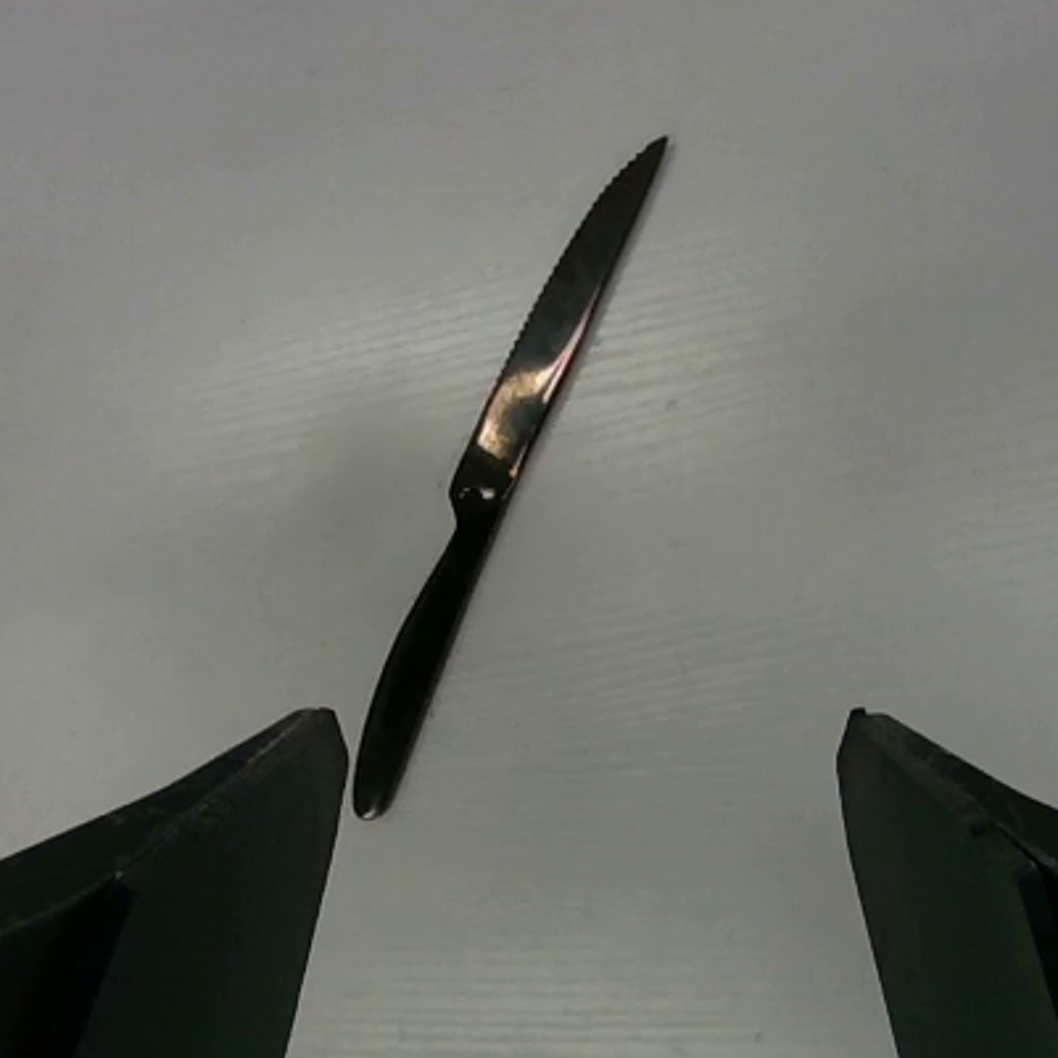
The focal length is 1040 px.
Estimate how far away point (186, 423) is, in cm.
34.2
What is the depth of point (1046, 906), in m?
0.081
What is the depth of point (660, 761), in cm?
29.0
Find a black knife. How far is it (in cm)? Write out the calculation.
Pixel: (560, 317)
Edge pixels: (354, 801), (620, 172)
Span in the image = sqrt((620 - 354)**2 + (801 - 172)**2) = 683 px
Physical span ~ 20.1 cm
Depth = focal length * physical span / span in the image = 1040 * 20.1 / 683 = 30.6 cm
